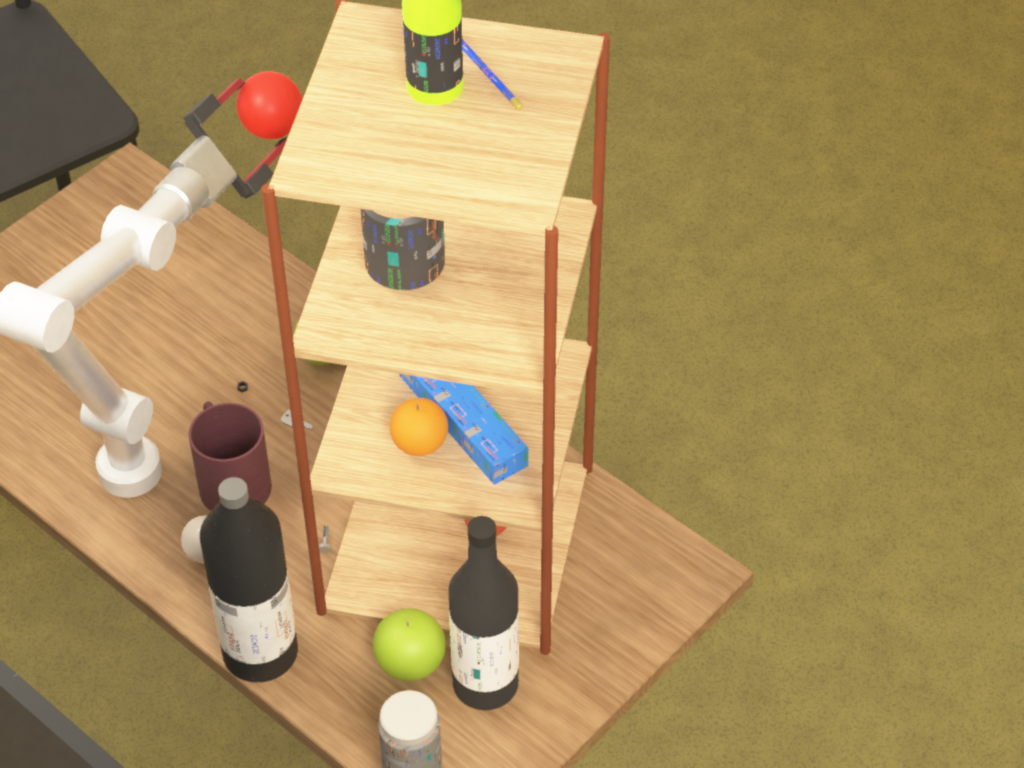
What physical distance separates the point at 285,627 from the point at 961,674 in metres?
1.456

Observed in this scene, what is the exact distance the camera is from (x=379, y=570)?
2.588 m

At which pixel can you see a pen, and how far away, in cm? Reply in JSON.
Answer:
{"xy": [491, 76], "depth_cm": 210.7}

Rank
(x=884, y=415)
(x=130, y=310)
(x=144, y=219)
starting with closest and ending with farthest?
(x=144, y=219) → (x=130, y=310) → (x=884, y=415)

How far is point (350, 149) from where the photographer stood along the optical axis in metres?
2.053

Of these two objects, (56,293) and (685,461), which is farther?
(685,461)

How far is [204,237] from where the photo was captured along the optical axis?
2.949 meters

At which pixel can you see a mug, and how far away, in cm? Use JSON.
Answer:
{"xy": [229, 442], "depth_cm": 267.5}

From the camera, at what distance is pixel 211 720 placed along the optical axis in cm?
346.1

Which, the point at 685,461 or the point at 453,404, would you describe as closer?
the point at 453,404

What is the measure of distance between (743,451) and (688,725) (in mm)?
563

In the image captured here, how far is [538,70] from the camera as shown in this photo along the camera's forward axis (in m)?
2.123

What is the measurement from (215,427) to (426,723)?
53.8 centimetres

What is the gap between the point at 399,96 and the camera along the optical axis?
6.889ft

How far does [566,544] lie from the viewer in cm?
261.2

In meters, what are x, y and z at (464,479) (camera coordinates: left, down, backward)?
(0.052, 0.104, -2.384)

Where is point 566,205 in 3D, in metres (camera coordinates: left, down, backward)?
(-0.058, -0.191, -2.328)

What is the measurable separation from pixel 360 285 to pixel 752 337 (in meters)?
1.816

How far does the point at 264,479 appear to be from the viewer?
8.643 ft
